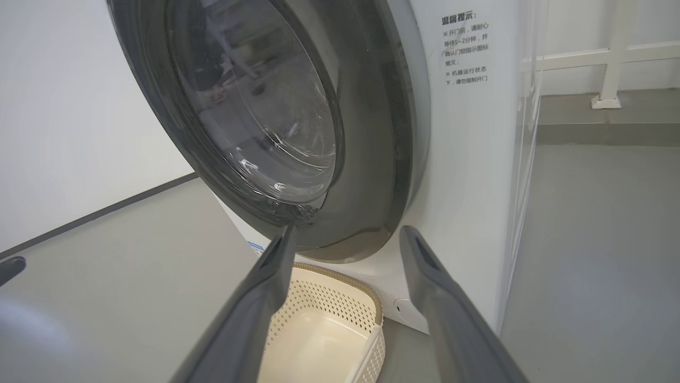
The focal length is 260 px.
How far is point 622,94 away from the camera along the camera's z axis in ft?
2.596

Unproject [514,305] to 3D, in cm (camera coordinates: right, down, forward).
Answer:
(31.7, 20.7, 46.4)

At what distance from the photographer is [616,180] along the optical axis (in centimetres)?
64.9

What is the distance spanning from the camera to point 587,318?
1.349ft

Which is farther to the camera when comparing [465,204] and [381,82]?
[465,204]

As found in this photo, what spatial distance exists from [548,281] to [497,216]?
379 millimetres

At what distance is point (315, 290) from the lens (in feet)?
1.698

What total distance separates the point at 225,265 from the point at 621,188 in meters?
1.082

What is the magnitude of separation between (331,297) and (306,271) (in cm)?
6.9

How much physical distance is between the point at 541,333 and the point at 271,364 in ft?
1.580

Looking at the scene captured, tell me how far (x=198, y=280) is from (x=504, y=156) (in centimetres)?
81.3

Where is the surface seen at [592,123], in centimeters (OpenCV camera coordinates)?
(75.1, -20.3, 74.5)

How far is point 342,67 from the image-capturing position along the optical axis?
7.43 inches

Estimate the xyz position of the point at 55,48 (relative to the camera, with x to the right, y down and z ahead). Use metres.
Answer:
(-1.328, -0.670, 1.115)

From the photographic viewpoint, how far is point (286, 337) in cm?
54.1

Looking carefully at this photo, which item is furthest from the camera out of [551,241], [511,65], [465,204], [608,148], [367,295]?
[608,148]

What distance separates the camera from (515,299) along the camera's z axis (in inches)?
18.58

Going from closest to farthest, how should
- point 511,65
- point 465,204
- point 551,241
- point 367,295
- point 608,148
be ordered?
point 511,65
point 465,204
point 367,295
point 551,241
point 608,148

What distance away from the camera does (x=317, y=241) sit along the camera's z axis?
0.351 m

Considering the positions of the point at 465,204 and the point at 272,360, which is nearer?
the point at 465,204

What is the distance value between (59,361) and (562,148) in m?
1.551

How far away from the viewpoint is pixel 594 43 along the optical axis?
0.722 m
